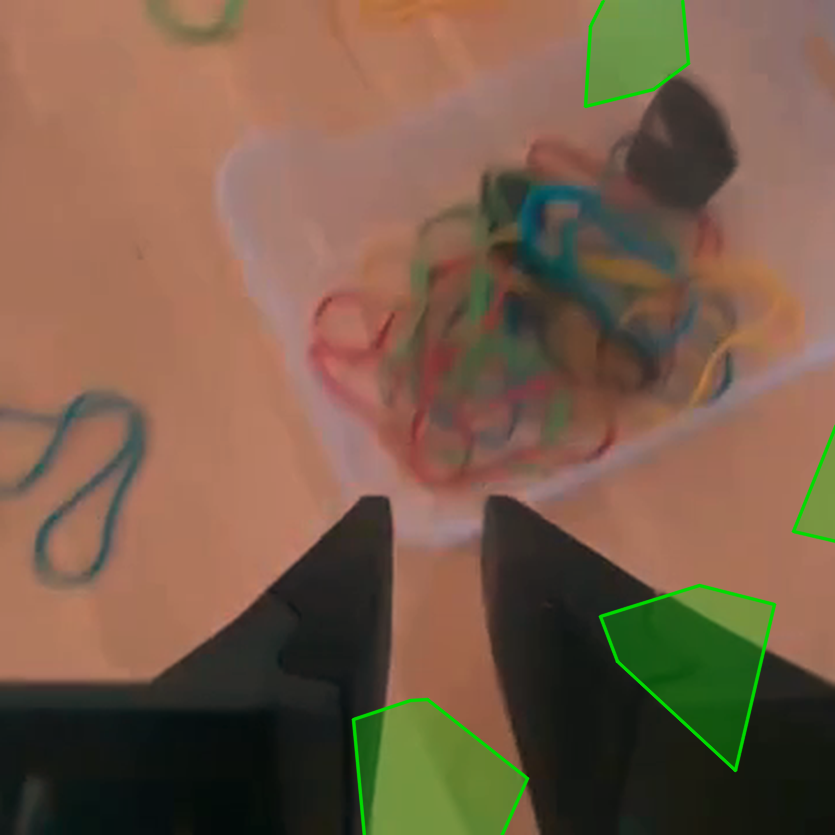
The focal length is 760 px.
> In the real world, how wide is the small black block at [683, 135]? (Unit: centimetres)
4.0 centimeters
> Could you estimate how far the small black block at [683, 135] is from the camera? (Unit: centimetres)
27.4 centimeters
